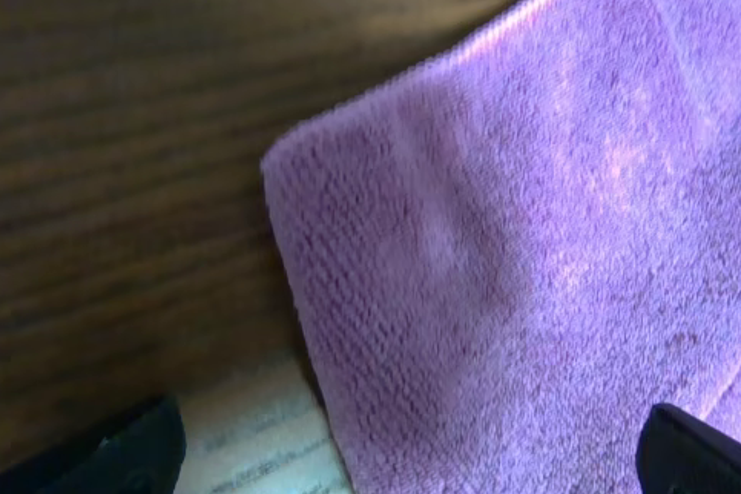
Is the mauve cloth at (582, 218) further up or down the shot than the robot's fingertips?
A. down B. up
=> B.
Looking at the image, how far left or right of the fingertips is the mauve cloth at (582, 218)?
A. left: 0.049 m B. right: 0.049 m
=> B.
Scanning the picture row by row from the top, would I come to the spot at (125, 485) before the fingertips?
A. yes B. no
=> B.
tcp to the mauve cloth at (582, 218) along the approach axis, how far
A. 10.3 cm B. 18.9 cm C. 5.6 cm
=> C.
